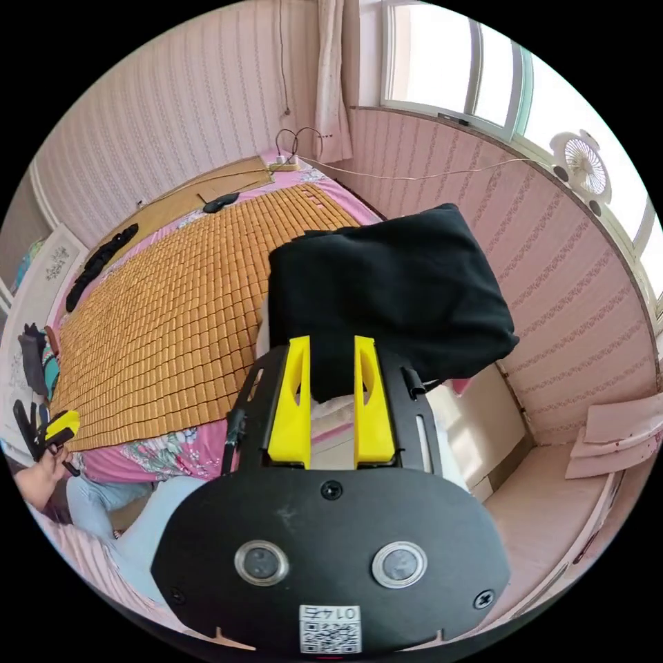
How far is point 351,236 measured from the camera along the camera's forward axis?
0.234 meters

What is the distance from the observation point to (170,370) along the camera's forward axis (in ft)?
1.002

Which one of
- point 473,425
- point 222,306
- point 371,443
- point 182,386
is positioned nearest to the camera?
point 371,443

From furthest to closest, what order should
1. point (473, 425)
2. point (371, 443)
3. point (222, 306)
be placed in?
1. point (473, 425)
2. point (222, 306)
3. point (371, 443)

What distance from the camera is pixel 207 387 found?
0.294m

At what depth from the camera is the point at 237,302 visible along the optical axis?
1.212 ft

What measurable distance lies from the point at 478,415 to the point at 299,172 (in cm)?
139.5

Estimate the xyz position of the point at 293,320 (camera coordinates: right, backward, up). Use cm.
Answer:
(-4.7, -22.0, 2.1)

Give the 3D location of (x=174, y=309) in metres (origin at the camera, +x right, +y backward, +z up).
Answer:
(-0.384, -0.373, 0.070)

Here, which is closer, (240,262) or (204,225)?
(240,262)

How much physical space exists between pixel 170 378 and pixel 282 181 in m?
0.849

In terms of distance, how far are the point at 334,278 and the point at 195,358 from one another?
0.302m

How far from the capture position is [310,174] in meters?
0.687

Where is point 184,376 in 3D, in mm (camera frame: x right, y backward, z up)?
(-282, -301, -73)

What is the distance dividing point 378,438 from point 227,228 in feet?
2.230

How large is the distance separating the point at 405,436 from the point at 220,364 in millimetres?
339

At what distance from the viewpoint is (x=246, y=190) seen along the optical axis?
2.123 ft

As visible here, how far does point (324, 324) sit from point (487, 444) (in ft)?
3.133

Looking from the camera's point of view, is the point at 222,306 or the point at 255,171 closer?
the point at 222,306

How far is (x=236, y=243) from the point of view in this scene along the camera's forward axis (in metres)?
0.461

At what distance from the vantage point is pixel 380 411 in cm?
7.2

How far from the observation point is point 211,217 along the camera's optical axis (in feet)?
1.831
